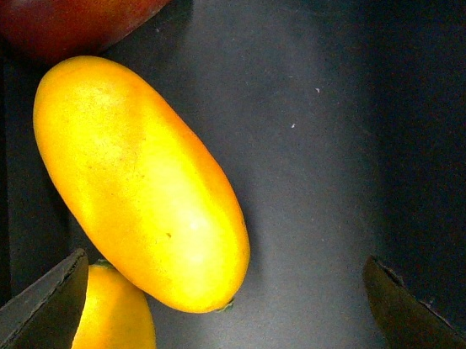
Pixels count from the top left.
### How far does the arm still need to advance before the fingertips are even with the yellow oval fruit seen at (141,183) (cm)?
2.4 cm

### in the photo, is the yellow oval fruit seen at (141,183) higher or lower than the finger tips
higher

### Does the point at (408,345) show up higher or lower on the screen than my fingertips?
lower

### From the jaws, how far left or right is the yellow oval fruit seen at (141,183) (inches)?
left by 1.1 in

